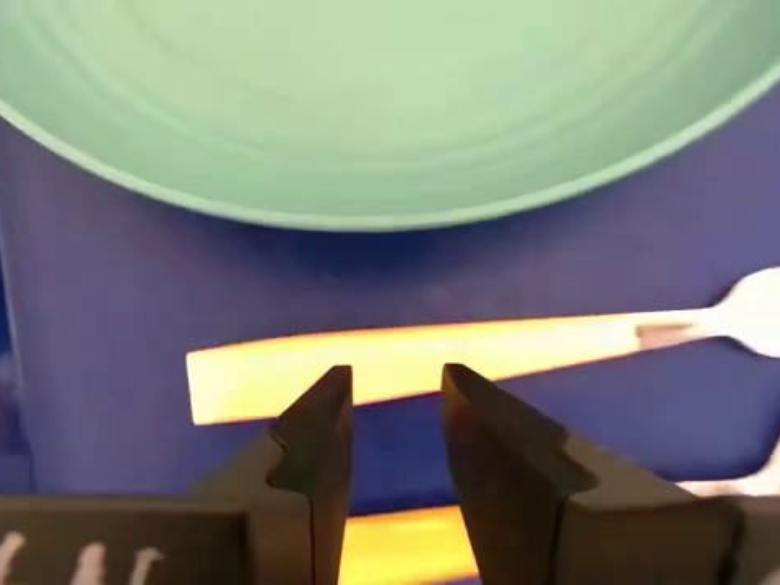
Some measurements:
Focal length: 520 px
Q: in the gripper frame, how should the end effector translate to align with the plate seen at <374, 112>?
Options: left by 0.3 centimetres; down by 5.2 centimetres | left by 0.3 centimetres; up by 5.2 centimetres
left by 0.3 centimetres; up by 5.2 centimetres
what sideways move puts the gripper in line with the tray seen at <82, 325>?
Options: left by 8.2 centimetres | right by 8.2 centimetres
left by 8.2 centimetres
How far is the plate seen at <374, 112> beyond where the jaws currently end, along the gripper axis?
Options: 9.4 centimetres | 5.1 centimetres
5.1 centimetres
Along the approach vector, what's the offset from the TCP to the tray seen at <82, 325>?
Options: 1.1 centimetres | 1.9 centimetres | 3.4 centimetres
3.4 centimetres
